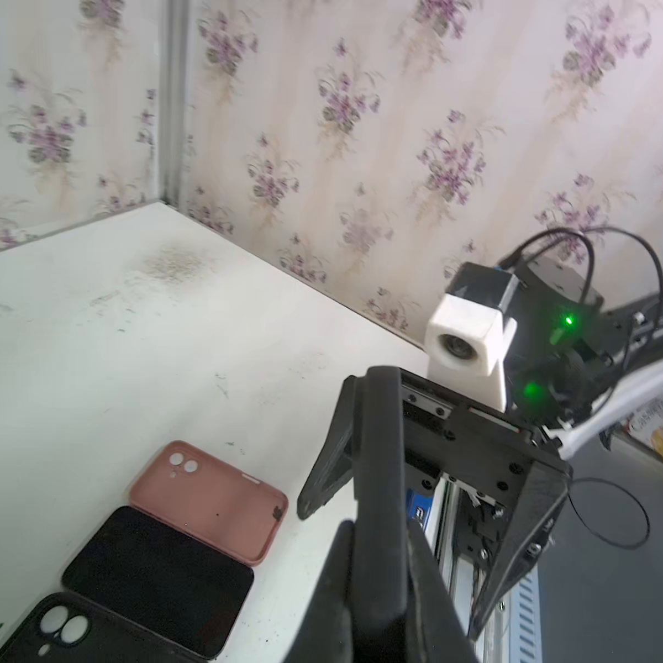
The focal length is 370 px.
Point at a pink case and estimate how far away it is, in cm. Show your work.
Location: (208, 500)
Edges: (146, 467), (276, 534)
Apparent span = sqrt((276 - 146)**2 + (534 - 467)**2) = 146 px
Physical span ~ 15.4 cm
Distance from the camera = focal length * physical span / apparent span = 370 * 15.4 / 146 = 39.0 cm
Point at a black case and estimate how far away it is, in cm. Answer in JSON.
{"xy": [70, 631], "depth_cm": 29.4}
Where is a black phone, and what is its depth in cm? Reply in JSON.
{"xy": [159, 574], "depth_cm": 33.6}
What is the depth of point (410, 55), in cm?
60.1
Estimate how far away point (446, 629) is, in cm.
6.1
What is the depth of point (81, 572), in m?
0.32
